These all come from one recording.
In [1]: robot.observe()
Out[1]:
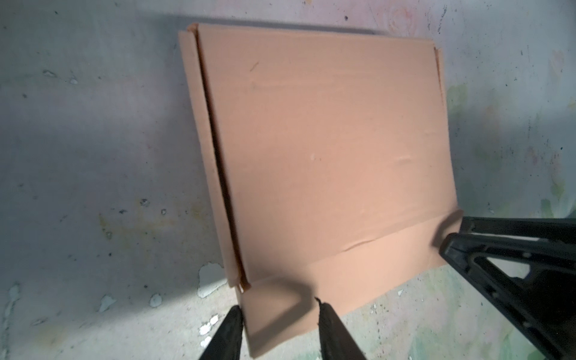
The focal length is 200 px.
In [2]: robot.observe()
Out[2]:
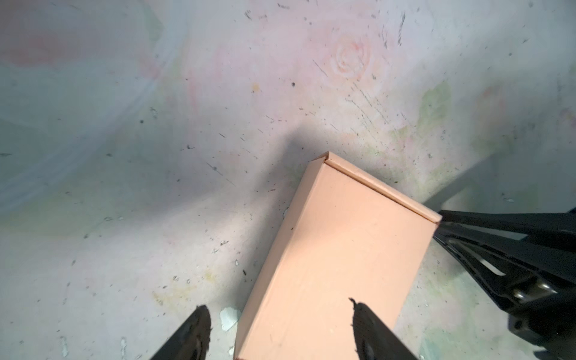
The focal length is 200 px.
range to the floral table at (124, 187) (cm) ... 16.3
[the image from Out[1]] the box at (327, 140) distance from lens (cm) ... 9.8
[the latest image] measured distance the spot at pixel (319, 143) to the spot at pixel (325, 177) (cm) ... 5.3
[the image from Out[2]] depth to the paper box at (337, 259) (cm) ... 14.0
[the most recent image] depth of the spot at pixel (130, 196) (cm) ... 16.4
